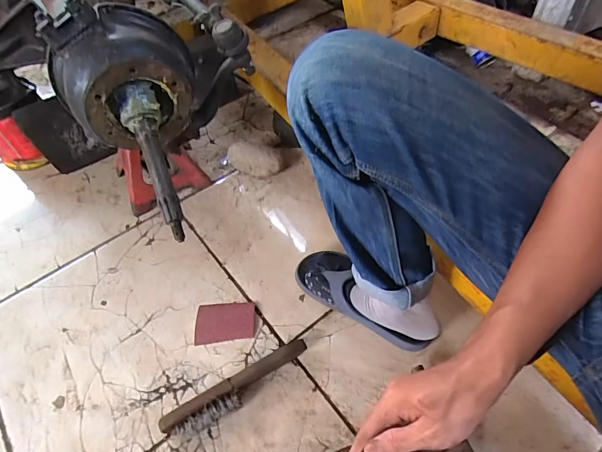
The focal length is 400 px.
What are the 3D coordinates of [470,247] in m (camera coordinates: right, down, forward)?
(0.167, 0.021, 0.384)

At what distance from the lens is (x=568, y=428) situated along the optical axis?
21.66 inches

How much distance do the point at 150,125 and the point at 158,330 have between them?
13.57 inches

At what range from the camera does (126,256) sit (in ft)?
2.58

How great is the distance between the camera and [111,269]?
77.0cm

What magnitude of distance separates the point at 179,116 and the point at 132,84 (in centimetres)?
7.6

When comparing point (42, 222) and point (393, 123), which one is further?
point (42, 222)

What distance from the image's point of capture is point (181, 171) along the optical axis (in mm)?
857

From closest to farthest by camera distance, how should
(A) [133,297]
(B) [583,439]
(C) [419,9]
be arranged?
(B) [583,439] → (A) [133,297] → (C) [419,9]

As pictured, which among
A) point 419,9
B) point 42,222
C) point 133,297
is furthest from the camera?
point 419,9

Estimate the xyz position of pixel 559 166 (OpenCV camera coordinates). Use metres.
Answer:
(0.237, -0.054, 0.355)

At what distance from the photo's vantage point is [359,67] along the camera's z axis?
334mm

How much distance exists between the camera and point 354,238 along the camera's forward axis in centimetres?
49.5

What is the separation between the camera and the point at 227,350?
0.66 meters

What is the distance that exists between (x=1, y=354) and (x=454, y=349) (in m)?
0.75

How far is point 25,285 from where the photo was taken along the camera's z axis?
29.77 inches

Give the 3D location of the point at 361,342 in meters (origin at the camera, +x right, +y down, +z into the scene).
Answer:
(0.101, 0.193, 0.658)

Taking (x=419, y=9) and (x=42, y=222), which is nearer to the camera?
(x=42, y=222)

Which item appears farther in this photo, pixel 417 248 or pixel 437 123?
pixel 417 248

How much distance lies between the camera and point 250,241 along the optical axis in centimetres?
78.9

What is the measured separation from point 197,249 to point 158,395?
270 mm

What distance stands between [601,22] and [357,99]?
1071 mm

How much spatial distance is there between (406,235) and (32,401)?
24.49 inches
